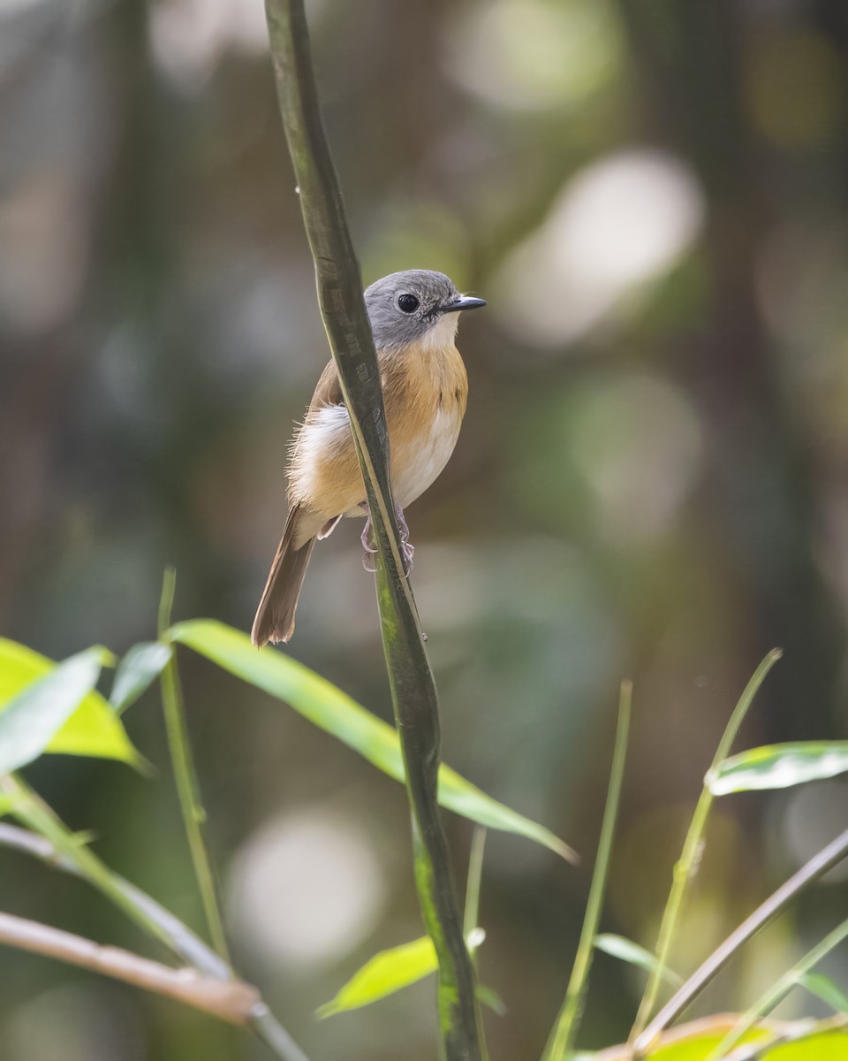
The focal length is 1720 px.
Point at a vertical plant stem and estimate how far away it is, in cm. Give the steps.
Location: (186, 778)
Opposite edges: (168, 568), (228, 962)
Size in the image = √((228 - 168)² + (962 - 568)²) = 399 px
Physical size ≈ 11.6 cm
Distance = focal length × physical size / size in the image = 1720 × 11.6 / 399 = 50.0 cm
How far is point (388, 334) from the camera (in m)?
0.587
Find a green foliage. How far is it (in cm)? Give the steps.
Location: (346, 721)
Opposite edges: (178, 625), (566, 858)
Size in the image = √((566 - 178)² + (858 - 625)²) = 453 px
Physical size ≈ 12.8 cm
Distance = focal length × physical size / size in the image = 1720 × 12.8 / 453 = 48.6 cm
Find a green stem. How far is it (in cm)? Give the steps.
Location: (693, 849)
Opposite edges: (632, 1040), (773, 648)
Size in the image = √((773 - 632)² + (1040 - 648)²) = 417 px
Physical size ≈ 11.5 cm
Distance = focal length × physical size / size in the image = 1720 × 11.5 / 417 = 47.4 cm
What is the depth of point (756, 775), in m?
0.475
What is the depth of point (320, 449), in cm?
56.8
